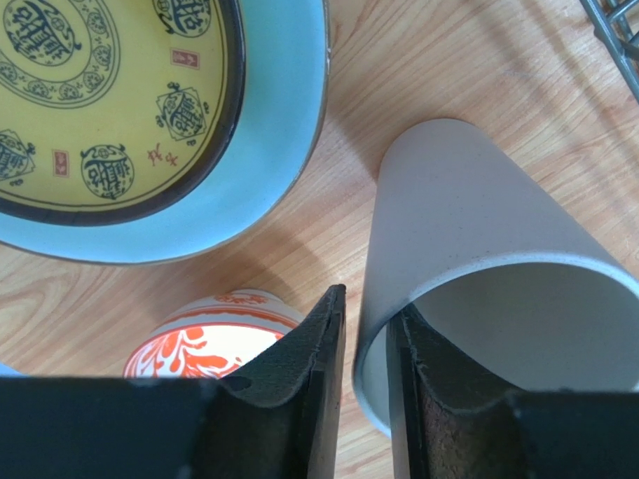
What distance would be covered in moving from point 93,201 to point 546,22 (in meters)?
0.21

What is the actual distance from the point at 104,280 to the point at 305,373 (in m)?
0.24

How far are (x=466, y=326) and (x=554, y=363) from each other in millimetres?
43

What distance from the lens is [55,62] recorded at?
181 mm

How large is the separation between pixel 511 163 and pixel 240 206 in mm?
113

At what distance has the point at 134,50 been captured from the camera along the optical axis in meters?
0.18

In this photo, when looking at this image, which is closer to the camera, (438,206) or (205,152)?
(438,206)

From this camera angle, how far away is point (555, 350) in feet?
0.52

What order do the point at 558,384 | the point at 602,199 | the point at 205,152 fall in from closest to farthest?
the point at 558,384, the point at 205,152, the point at 602,199

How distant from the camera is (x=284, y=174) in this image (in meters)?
0.19

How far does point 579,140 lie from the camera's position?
216 millimetres

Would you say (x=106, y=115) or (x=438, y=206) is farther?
(x=106, y=115)

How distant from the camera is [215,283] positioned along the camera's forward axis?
0.28 m

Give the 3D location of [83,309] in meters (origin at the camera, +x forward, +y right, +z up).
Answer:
(0.299, -0.146, -0.043)

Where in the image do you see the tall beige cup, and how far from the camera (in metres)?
[482, 236], 0.121 metres

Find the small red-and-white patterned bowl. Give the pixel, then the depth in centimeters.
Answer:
(214, 335), 22.0 centimeters

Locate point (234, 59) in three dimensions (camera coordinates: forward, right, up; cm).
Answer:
(16.7, -3.0, 6.5)

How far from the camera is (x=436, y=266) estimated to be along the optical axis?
11.8cm

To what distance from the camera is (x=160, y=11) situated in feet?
0.55

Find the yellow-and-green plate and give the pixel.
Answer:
[72,99]
